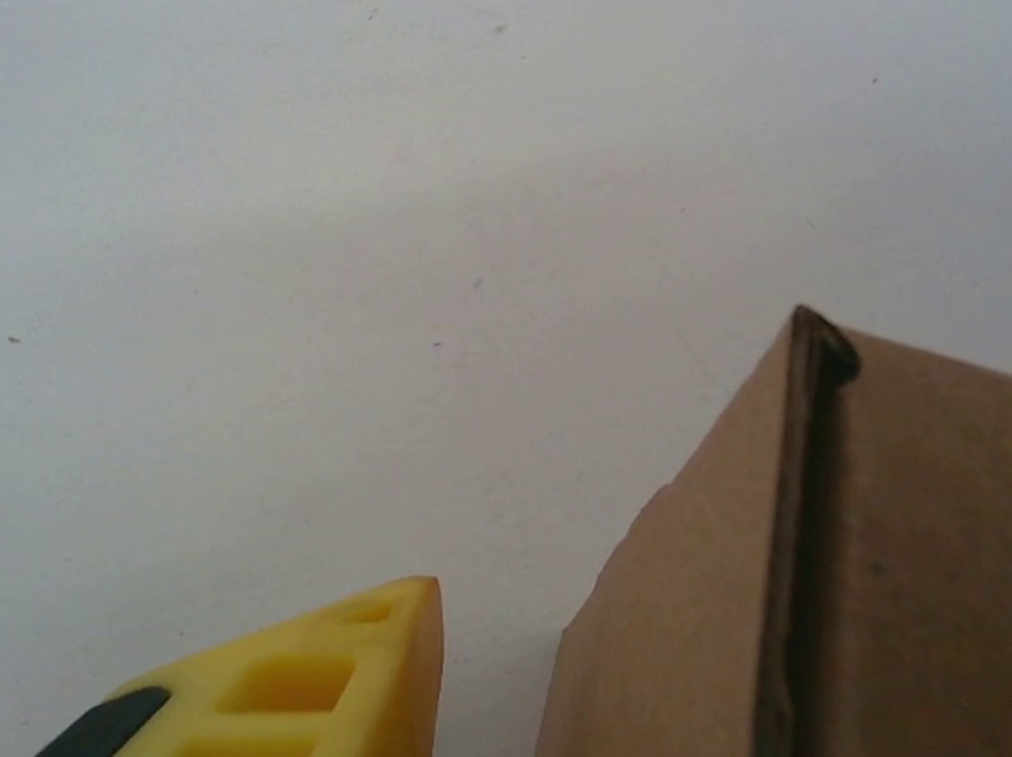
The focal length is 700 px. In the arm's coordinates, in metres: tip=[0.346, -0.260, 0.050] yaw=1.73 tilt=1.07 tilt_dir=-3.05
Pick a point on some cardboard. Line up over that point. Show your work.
Cardboard: at (865, 587)
Going straight down, the gripper lands at: (527, 657)
Offset right in the picture: about 0.020 m
Offset up in the picture: about -0.008 m, ignoring height (the point only appears above the landing spot because of the viewpoint)
Picture right, in the arm's axes = (cos(yaw), sin(yaw)) = (cos(1.73), sin(1.73)) = (-0.159, 0.987)
Picture up, in the arm's axes = (-sin(yaw), cos(yaw)) = (-0.987, -0.159)
Move = offset right * picture right + offset up * picture up = 0.020 * (-0.159, 0.987) + (-0.008) * (-0.987, -0.159) = (0.005, 0.021) m
Goal = tip + move = (0.346, -0.260) + (0.005, 0.021) = (0.351, -0.239) m
Length of the move = sqrt(0.005^2 + 0.021^2) = 0.022 m
Lined up already (within 0.02 m)? 0.022 >= 0.02, so no
